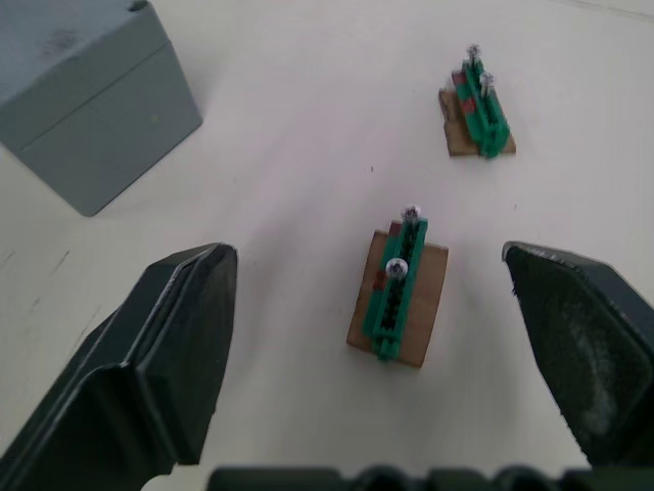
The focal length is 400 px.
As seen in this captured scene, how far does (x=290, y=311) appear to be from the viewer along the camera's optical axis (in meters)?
0.12

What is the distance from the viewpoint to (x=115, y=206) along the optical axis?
0.15 m

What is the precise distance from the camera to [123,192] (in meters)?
0.15

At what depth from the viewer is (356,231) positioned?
137 mm

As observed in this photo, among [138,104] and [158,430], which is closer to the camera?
[158,430]

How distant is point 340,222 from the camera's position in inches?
5.50

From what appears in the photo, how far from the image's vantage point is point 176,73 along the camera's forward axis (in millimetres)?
147

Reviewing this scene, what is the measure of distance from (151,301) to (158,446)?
24 mm

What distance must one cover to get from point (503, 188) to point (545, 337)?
0.07 meters

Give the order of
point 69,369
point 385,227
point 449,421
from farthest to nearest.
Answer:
point 385,227
point 449,421
point 69,369

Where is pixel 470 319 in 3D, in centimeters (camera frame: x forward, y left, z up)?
(11.5, -4.2, -2.2)

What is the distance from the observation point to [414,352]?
11.2cm

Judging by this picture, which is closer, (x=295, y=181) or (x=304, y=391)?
(x=304, y=391)

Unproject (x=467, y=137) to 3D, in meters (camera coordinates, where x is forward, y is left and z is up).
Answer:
(0.153, -0.054, 0.041)

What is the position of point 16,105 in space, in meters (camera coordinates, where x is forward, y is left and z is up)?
(0.109, 0.086, 0.038)

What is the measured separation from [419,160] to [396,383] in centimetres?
8.4

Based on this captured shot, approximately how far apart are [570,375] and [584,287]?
1.7 centimetres

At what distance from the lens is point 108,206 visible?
0.15 meters

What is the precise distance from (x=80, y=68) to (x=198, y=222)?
58mm

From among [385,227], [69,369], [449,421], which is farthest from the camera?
[385,227]

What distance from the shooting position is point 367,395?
10.7 centimetres

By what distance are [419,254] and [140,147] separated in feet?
0.36

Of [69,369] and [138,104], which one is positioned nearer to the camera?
[69,369]
